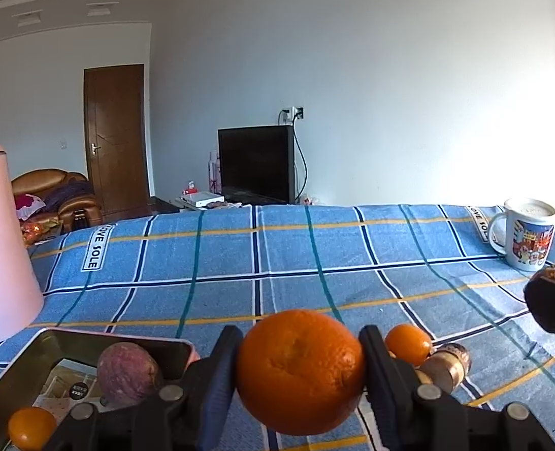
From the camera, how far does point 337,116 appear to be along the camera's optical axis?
155.6 centimetres

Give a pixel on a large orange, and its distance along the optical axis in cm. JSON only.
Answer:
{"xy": [300, 372], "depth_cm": 8.6}

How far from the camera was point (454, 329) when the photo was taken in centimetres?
25.6

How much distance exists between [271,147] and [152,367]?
64.85 inches

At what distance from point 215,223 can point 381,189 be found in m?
1.186

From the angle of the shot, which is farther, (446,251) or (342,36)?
(342,36)

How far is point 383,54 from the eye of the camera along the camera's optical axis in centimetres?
125.3

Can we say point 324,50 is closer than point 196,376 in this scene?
No

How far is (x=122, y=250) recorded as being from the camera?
0.397 m

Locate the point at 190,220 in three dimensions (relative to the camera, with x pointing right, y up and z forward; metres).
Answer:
(-0.125, 0.009, 0.437)

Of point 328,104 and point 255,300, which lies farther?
point 328,104

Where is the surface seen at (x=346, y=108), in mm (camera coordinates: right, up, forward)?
(344, 610, 1505)

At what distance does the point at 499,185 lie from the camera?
3.248 ft

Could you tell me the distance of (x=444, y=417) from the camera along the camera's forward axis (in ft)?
0.188

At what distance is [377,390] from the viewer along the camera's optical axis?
8.0cm

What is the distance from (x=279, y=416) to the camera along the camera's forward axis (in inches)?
3.32

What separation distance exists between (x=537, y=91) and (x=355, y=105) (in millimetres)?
887

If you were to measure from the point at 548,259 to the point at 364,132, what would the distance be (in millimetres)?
1196
